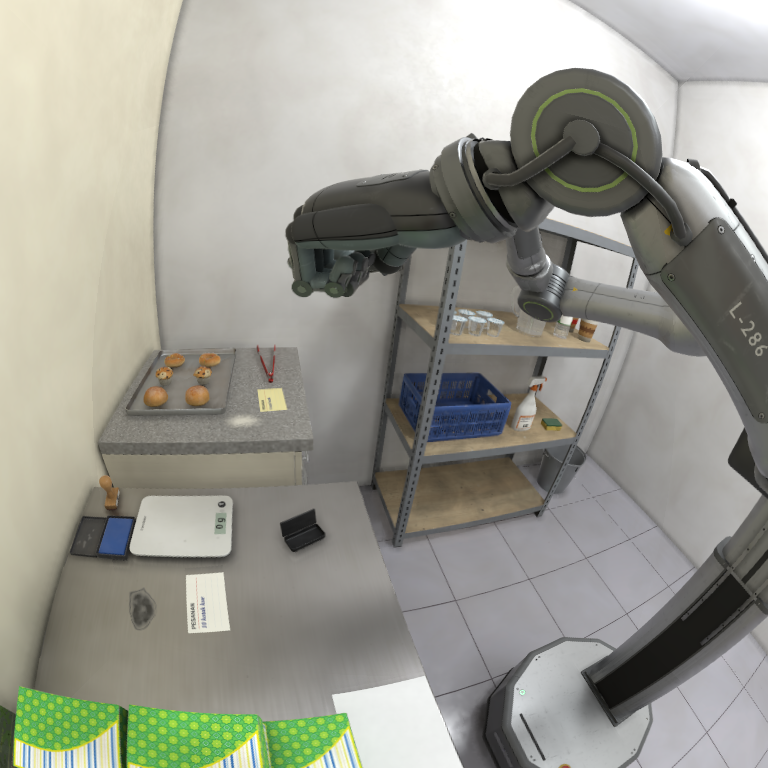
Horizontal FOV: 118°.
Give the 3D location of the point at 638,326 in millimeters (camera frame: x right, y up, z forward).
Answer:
(472, 107, 572)

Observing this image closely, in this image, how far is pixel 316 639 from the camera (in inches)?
20.26

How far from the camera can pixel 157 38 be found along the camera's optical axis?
0.665 m

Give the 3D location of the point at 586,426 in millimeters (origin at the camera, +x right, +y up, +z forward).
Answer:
(1445, -303, 2369)

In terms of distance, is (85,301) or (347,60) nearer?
(85,301)

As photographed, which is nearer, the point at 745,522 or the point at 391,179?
the point at 391,179

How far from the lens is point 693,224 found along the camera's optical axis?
114 millimetres

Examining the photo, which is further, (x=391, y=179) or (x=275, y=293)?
(x=275, y=293)

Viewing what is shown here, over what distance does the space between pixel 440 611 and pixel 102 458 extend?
53.84 inches

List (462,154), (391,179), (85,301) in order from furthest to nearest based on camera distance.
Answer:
1. (85,301)
2. (391,179)
3. (462,154)

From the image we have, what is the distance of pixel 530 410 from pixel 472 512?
602 millimetres

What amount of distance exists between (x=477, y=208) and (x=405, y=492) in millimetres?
1424

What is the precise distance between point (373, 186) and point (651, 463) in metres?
2.531

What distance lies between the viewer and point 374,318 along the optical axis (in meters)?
1.569

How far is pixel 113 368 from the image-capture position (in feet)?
2.873

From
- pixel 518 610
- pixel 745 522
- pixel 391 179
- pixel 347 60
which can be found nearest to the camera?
pixel 391 179

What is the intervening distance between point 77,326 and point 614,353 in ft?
8.740

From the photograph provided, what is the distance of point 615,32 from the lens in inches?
42.30

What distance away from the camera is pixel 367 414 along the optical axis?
5.887ft

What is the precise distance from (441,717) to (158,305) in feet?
5.105

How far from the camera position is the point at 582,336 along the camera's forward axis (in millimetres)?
1471

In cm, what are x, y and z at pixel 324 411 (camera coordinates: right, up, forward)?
(-27.8, -12.9, 172.0)

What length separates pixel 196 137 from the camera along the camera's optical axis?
102.1cm
